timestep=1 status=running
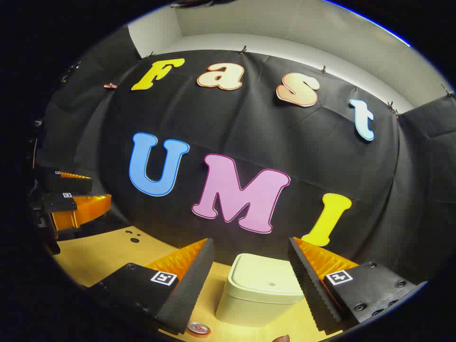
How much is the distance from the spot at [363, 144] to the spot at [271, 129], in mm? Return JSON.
{"value_mm": 485}
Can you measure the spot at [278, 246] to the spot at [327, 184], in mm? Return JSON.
{"value_mm": 379}
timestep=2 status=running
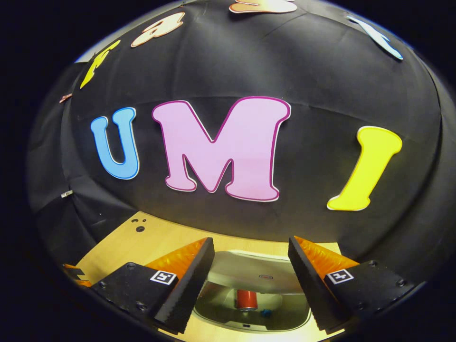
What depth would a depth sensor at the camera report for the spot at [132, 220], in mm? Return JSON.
{"value_mm": 728}
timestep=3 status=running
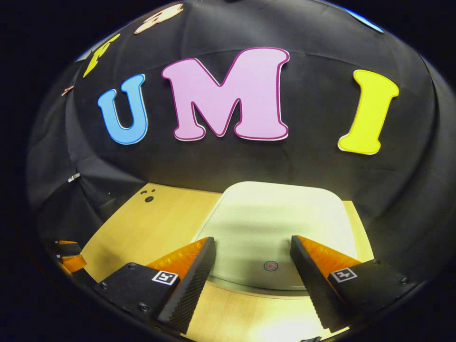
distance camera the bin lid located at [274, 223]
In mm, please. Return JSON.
{"value_mm": 184}
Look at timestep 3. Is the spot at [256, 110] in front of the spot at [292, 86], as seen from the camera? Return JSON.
{"value": false}
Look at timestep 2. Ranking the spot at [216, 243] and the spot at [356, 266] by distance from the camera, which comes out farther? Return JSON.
{"value": "spot at [216, 243]"}
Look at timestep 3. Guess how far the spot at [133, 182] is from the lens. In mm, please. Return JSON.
{"value_mm": 817}
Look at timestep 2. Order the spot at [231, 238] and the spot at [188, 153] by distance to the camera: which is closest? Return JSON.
{"value": "spot at [188, 153]"}
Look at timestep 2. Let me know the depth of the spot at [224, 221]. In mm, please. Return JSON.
{"value_mm": 530}
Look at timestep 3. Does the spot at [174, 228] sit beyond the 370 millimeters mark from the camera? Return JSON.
{"value": true}
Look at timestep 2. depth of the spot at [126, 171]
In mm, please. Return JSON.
{"value_mm": 492}
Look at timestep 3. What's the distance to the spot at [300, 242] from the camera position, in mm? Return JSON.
{"value_mm": 120}
